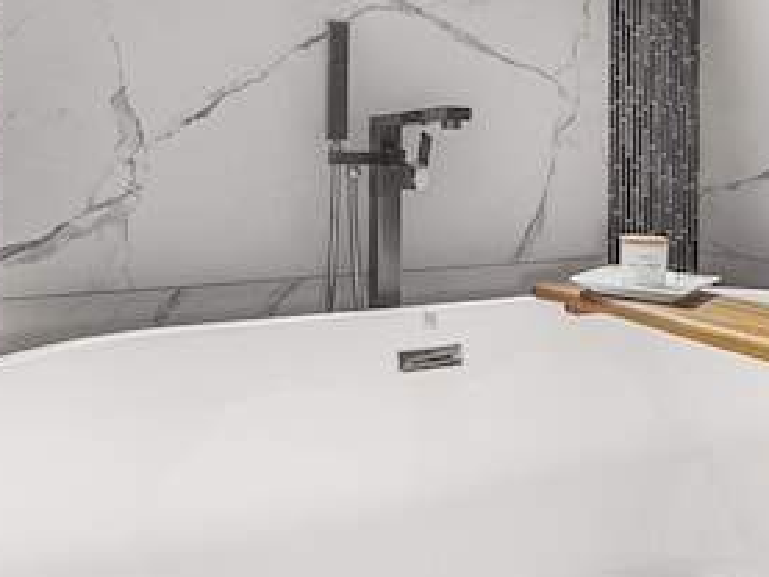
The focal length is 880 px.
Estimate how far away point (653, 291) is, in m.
1.536
